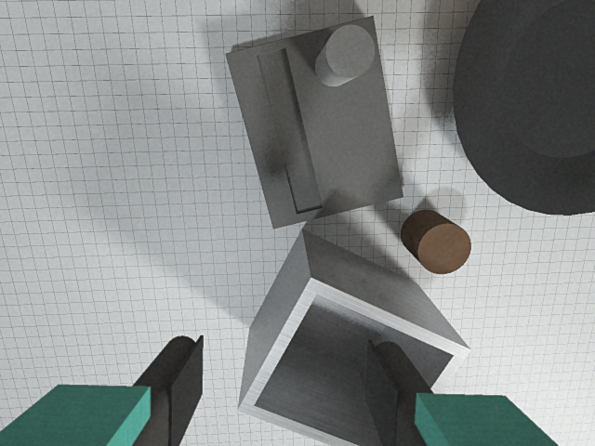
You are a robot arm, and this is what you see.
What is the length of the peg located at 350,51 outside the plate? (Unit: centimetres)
6 cm.
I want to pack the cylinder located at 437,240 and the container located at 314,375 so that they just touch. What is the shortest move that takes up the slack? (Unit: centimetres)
2 cm.
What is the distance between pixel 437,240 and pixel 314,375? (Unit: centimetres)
13 cm.
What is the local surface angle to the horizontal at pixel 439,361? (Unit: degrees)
90 deg.
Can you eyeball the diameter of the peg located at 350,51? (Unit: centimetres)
2 cm.
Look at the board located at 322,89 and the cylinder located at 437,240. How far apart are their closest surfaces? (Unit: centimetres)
2 cm.
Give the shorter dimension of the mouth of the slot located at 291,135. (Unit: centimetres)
2 cm.
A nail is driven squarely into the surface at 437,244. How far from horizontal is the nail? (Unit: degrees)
90 deg.
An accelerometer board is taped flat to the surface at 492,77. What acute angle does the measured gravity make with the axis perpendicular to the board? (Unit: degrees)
23 deg.
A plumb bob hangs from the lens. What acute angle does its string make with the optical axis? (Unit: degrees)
16 deg.
